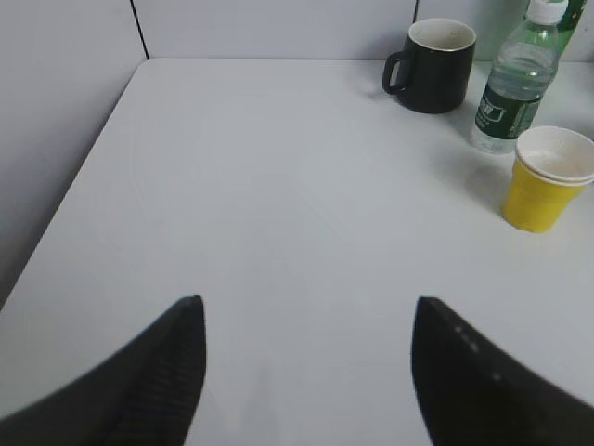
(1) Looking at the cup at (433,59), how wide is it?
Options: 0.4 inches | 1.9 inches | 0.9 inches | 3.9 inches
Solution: 3.9 inches
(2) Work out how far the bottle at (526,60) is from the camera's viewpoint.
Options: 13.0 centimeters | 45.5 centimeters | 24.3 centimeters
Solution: 45.5 centimeters
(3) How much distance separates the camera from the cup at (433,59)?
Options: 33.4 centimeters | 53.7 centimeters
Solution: 53.7 centimeters
